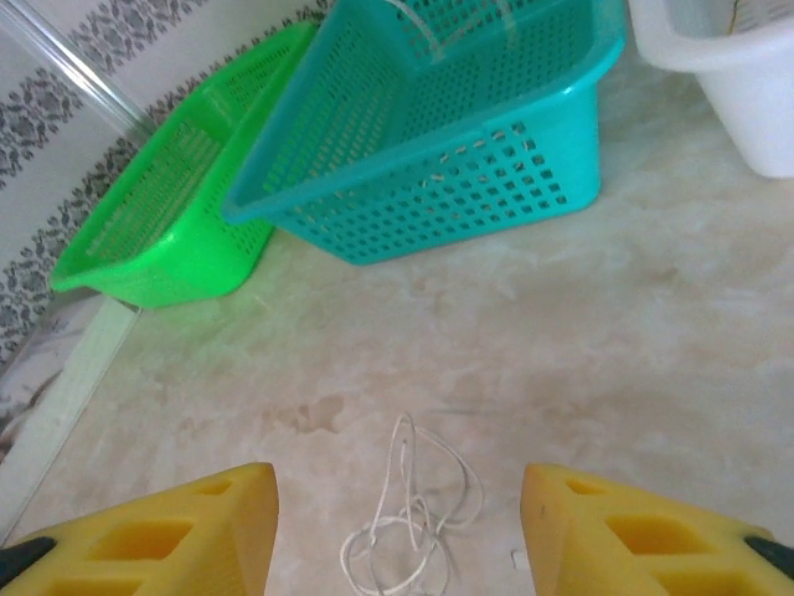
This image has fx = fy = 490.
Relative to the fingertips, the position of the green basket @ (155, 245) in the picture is higher.
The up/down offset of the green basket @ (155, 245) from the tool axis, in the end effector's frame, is 6 centimetres down.
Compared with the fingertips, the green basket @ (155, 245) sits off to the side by 20 centimetres to the left.
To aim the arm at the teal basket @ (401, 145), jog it 0 centimetres to the right and 4 centimetres up.
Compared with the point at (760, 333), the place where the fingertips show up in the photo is lower.
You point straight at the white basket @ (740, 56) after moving 11 centimetres to the right and 8 centimetres up.
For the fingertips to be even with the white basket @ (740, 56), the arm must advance 11 centimetres.
